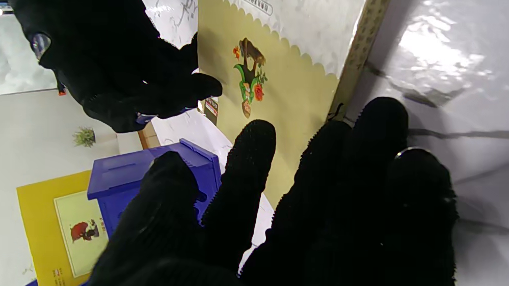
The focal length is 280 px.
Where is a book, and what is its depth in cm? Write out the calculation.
Position in the image: (60, 216)
Edges: (53, 179), (78, 285)
Apparent size = √((78 - 53)² + (285 - 179)²) = 109 px
Physical size ≈ 13.4 cm
Distance = focal length · physical size / apparent size = 280 · 13.4 / 109 = 34.4 cm
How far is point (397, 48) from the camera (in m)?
0.095
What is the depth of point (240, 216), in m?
0.118
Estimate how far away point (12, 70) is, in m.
1.974
